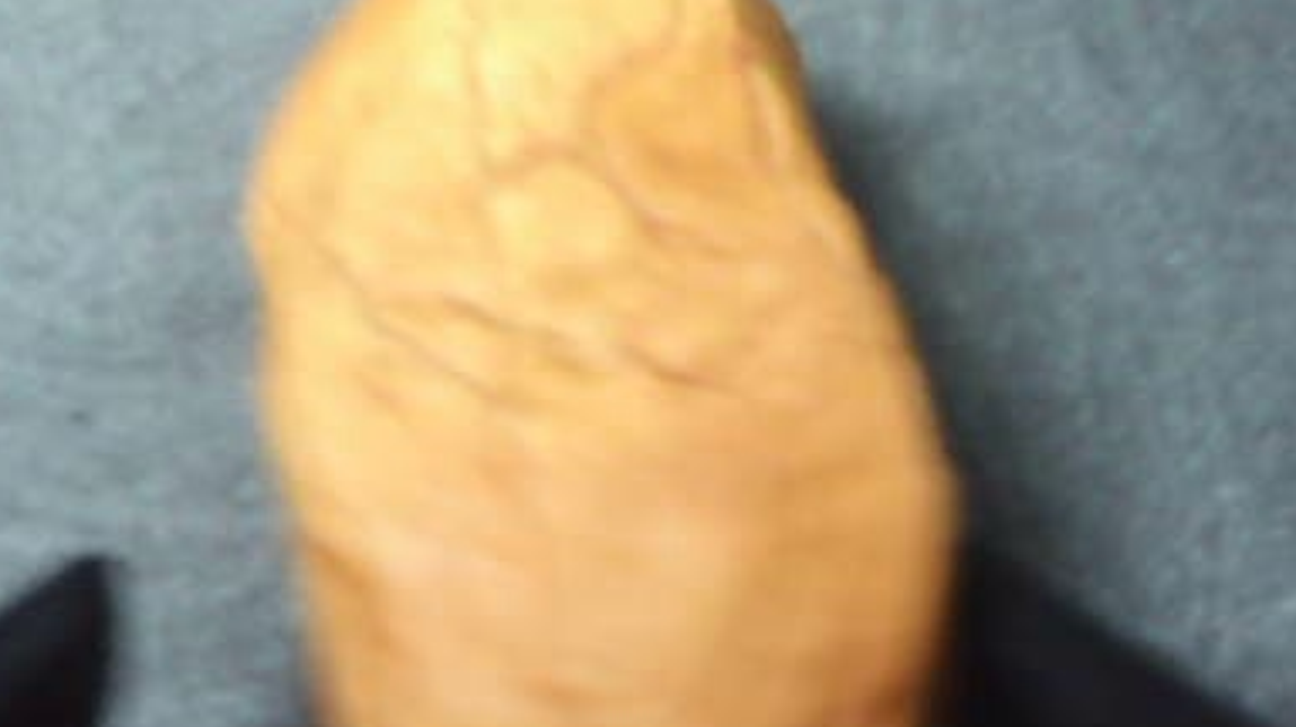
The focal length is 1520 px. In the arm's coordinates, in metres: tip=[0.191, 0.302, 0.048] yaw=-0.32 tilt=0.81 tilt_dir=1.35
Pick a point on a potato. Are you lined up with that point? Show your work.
Potato: at (583, 444)
Where the gripper would land if it went straight down: (537, 597)
Offset right in the picture ≈ 0.005 m
Offset up in the picture ≈ 0.006 m
Picture right, in the arm's axes = (cos(yaw), sin(yaw)) = (cos(-0.32), sin(-0.32)) = (0.949, -0.315)
Picture up, in the arm's axes = (-sin(yaw), cos(yaw)) = (0.315, 0.949)
Move = offset right × picture right + offset up × picture up = 0.005 × (0.949, -0.315) + 0.006 × (0.315, 0.949) = (0.007, 0.004) m
Goal = tip + move = (0.191, 0.302) + (0.007, 0.004) = (0.198, 0.306) m
Distance to move = √(0.007² + 0.004²) = 0.008 m
Lined up (within 0.02 m)? 0.008 < 0.02, so yes
